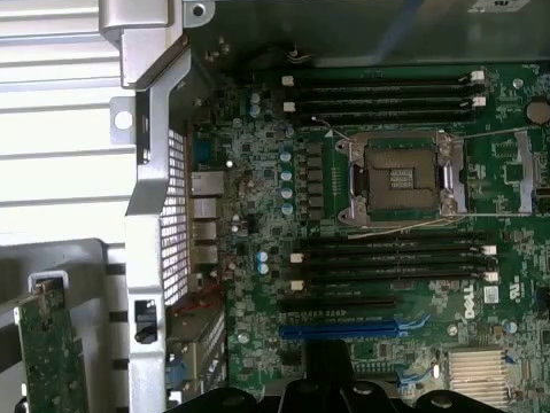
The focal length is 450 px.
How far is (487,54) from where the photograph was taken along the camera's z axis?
33.2 cm

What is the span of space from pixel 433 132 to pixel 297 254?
0.471 feet

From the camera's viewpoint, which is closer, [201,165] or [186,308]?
[186,308]

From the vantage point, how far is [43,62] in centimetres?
38.9

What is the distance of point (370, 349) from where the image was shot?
355 millimetres

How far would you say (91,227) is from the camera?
1.272 ft

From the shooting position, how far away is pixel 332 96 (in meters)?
0.352

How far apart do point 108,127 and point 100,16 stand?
0.597 feet

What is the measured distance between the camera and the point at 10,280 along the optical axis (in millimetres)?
381

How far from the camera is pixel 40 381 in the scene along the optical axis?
0.310 m

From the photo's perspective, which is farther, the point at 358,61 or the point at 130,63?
the point at 358,61

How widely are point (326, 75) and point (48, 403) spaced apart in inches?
12.21

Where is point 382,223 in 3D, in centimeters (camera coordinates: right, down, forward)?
(8.5, 1.3, 35.2)

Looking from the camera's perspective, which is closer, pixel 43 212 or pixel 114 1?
pixel 114 1

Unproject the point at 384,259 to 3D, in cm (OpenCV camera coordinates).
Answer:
(8.5, 4.2, 35.3)

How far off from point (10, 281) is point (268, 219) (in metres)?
0.219

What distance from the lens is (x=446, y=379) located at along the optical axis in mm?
352

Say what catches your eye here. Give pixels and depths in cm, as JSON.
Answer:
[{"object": "empty cpu socket", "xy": [402, 180], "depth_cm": 35.2}, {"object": "motherboard", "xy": [408, 238], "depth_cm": 35.1}, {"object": "gpu", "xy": [51, 374], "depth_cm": 32.1}]
